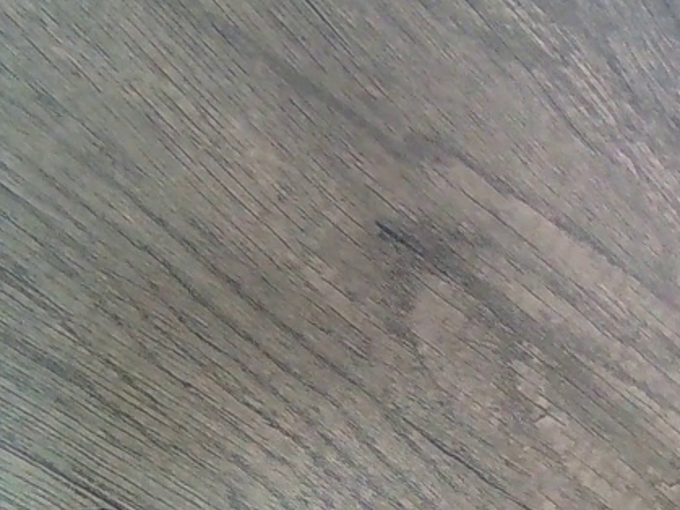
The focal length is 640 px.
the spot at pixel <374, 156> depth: 0.188 meters
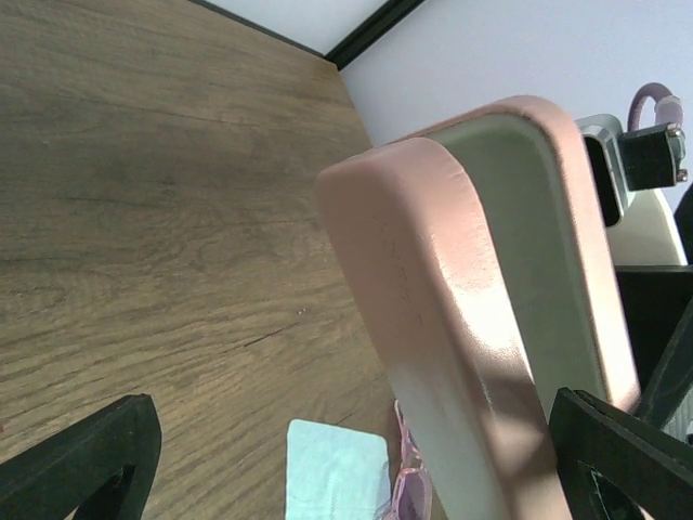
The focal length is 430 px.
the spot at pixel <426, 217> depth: 0.085 meters
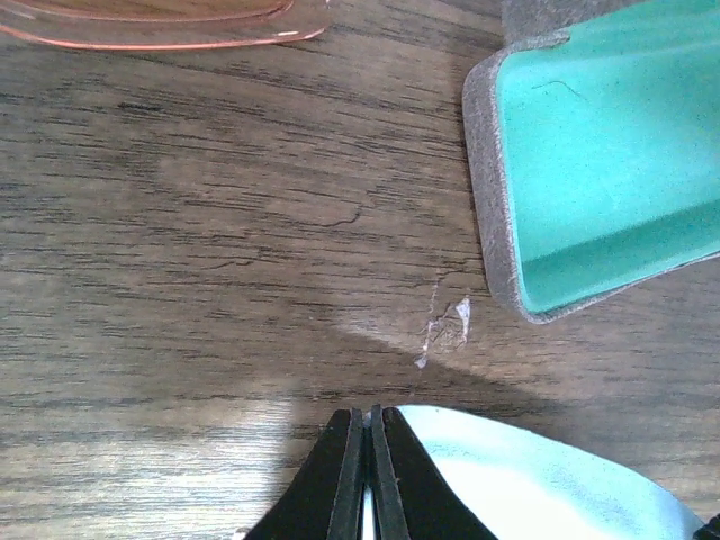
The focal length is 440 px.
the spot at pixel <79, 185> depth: 0.092 meters
